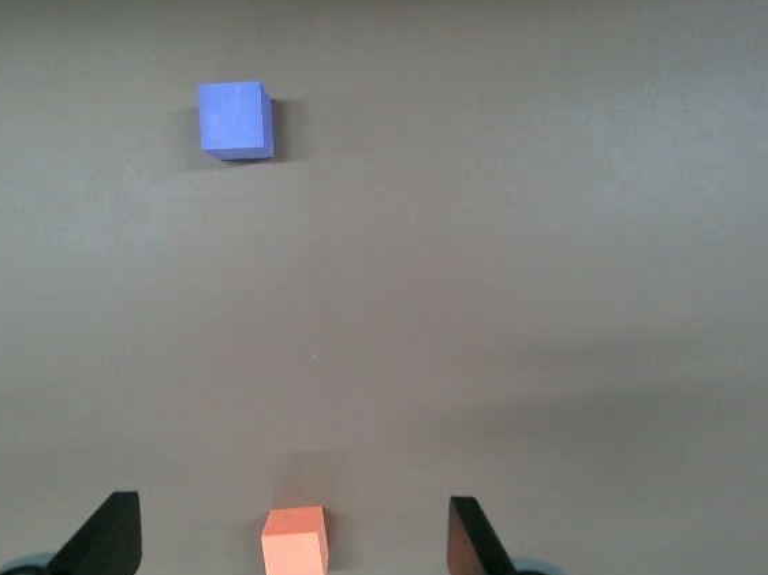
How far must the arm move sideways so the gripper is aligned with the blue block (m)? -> left: 0.078 meters
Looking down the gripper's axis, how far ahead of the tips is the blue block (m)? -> about 0.357 meters
